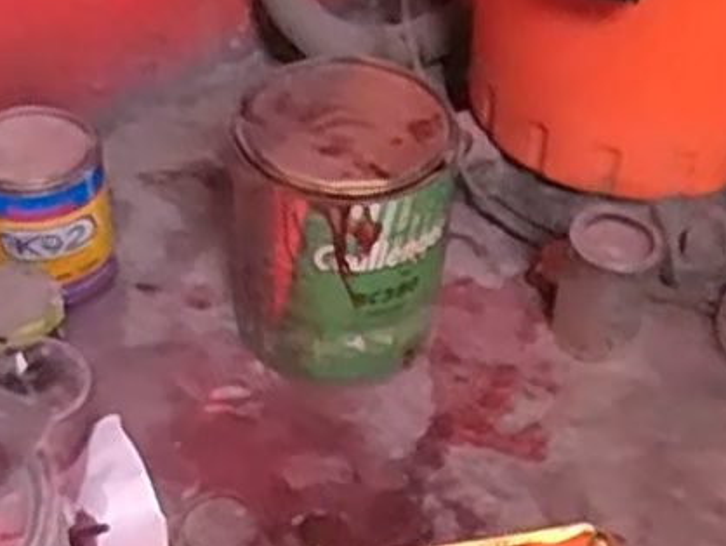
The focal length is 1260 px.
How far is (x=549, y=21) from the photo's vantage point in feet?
3.40

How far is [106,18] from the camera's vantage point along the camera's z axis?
112.9cm

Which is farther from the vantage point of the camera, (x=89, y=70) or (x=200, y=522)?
(x=89, y=70)

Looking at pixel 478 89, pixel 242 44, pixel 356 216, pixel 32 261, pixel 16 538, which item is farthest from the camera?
pixel 242 44

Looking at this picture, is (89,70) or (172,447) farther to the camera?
(89,70)

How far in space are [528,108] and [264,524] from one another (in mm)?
430

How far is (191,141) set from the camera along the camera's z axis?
4.031ft

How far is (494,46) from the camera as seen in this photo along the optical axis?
3.554 feet

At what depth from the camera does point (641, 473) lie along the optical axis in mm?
947

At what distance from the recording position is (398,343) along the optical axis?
0.97 m

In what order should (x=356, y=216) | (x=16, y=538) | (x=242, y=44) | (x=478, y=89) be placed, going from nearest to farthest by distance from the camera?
(x=16, y=538), (x=356, y=216), (x=478, y=89), (x=242, y=44)

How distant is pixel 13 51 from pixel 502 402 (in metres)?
0.51

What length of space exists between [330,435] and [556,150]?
33.0 cm

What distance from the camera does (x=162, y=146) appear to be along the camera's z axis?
1.20 metres

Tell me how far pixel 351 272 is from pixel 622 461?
0.26 m

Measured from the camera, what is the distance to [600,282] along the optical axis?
100.6cm

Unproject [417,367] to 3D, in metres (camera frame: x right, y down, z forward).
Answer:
(0.044, 0.076, 1.008)

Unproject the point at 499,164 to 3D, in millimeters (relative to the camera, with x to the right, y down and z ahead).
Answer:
(125, -99, 1156)

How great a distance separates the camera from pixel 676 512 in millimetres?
926

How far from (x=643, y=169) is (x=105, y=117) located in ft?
1.62

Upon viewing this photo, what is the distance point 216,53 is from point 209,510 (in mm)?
522

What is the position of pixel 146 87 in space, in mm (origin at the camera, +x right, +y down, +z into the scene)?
(-206, -176, 1207)

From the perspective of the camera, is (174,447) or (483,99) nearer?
(174,447)
